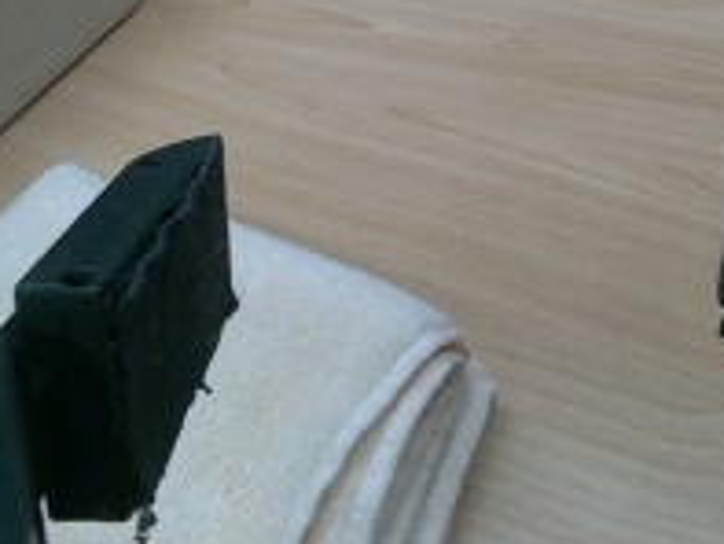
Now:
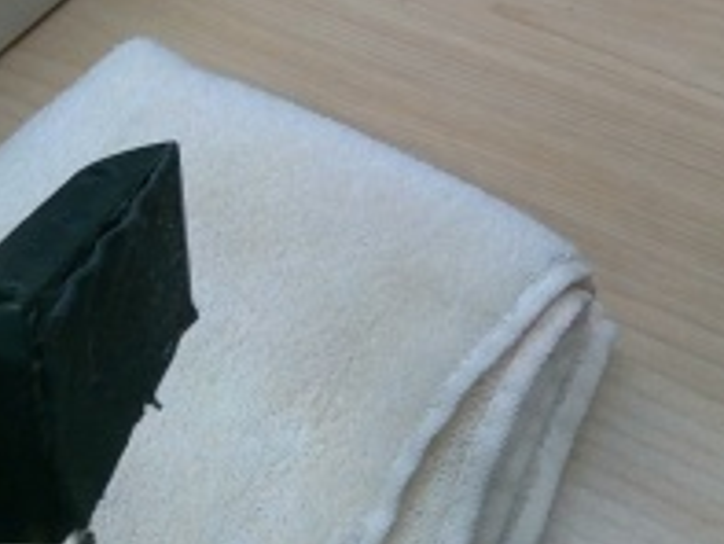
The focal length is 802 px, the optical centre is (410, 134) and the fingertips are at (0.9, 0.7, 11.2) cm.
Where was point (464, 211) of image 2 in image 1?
[349, 292]
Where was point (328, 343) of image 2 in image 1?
[236, 418]
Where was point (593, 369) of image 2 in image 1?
[475, 422]
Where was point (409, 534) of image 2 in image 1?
out of view
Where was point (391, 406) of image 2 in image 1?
[290, 467]
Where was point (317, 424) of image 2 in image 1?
[228, 491]
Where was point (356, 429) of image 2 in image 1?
[261, 492]
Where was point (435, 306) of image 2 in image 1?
[325, 376]
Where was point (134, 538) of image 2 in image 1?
out of view
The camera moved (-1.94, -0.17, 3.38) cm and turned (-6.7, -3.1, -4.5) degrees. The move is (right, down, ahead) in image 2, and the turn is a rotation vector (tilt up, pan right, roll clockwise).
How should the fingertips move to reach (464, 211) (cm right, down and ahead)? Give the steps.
Same point in image 1: (349, 292)
Lens distortion: small
With the camera's turn undone = (349, 292) rotated by (6.7, 3.1, 4.5) degrees = (385, 193)
Disparity in x = 385 - 464 = -79 px
Pixels from centre = 385 - 410 = -25 px
Depth = (focal length · move right - pixels from centre · move ahead) / disparity = (802 · (-1.94) - (-25) · 3.38) / (-79) = (-1555.88 - (-84.5)) / (-79) = -1471.38 / (-79) = 18.6 cm
Right of the camera = (x - centre x) · depth / focal length = (464 - 410) · 18.6 / 802 = 1.3 cm
Down from the camera = (y - centre y) · depth / focal length = (211 - 134) · 18.6 / 802 = 1.8 cm
Offset = (right, down, depth) - fingertips = (1.3, 1.8, 18.6) - (0.9, 0.7, 11.2) = (0.4, 1.1, 7.4) cm
Between the fingers? no
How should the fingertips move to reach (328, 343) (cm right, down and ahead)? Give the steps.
Same point in image 1: (236, 418)
Lens distortion: small
With the camera's turn undone = (236, 418) rotated by (6.7, 3.1, 4.5) degrees = (269, 302)
Disparity in x = 269 - 328 = -59 px
Pixels from centre = 269 - 410 = -141 px
Depth = (focal length · move right - pixels from centre · move ahead) / disparity = (802 · (-1.94) - (-141) · 3.38) / (-59) = (-1555.88 - (-476.58)) / (-59) = -1079.3 / (-59) = 18.3 cm
Right of the camera = (x - centre x) · depth / focal length = (328 - 410) · 18.3 / 802 = -1.9 cm
Down from the camera = (y - centre y) · depth / focal length = (343 - 134) · 18.3 / 802 = 4.8 cm
Offset = (right, down, depth) - fingertips = (-1.9, 4.8, 18.3) - (0.9, 0.7, 11.2) = (-2.8, 4.1, 7.1) cm
Between the fingers? no
